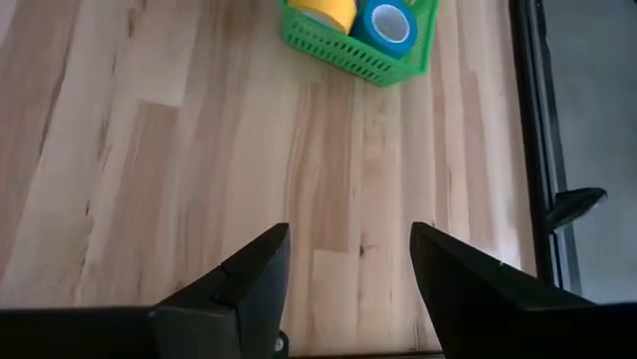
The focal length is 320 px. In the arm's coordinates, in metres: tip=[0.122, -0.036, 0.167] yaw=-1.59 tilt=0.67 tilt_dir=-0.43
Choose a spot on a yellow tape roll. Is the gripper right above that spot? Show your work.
Yellow tape roll: at (339, 16)
Spot straight below the gripper: (271, 251)
Error right in the image ≈ 0.037 m
Error up in the image ≈ 0.190 m
Image right, in the arm's axes = (cos(yaw), sin(yaw)) = (cos(-1.59), sin(-1.59)) = (-0.019, -1.000)
Image up, in the arm's axes = (-sin(yaw), cos(yaw)) = (1.000, -0.019)
Move = error right * image right + error up * image up = 0.037 * (-0.019, -1.000) + 0.190 * (1.000, -0.019) = (0.189, -0.041) m
New position = tip + move = (0.122, -0.036) + (0.189, -0.041) = (0.311, -0.077) m
Distance to move = sqrt(0.189^2 + (-0.041)^2) = 0.193 m
Lined up (within 0.02 m)? 0.193 >= 0.02, so no
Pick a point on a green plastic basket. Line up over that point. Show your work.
Green plastic basket: at (309, 35)
Spot straight below the gripper: (271, 251)
Error right in the image ≈ 0.021 m
Error up in the image ≈ 0.197 m
Image right, in the arm's axes = (cos(yaw), sin(yaw)) = (cos(-1.59), sin(-1.59)) = (-0.019, -1.000)
Image up, in the arm's axes = (-sin(yaw), cos(yaw)) = (1.000, -0.019)
Move = error right * image right + error up * image up = 0.021 * (-0.019, -1.000) + 0.197 * (1.000, -0.019) = (0.197, -0.025) m
New position = tip + move = (0.122, -0.036) + (0.197, -0.025) = (0.319, -0.061) m
Distance to move = sqrt(0.197^2 + (-0.025)^2) = 0.199 m
Already lined up (within 0.02 m)? 0.199 >= 0.02, so no
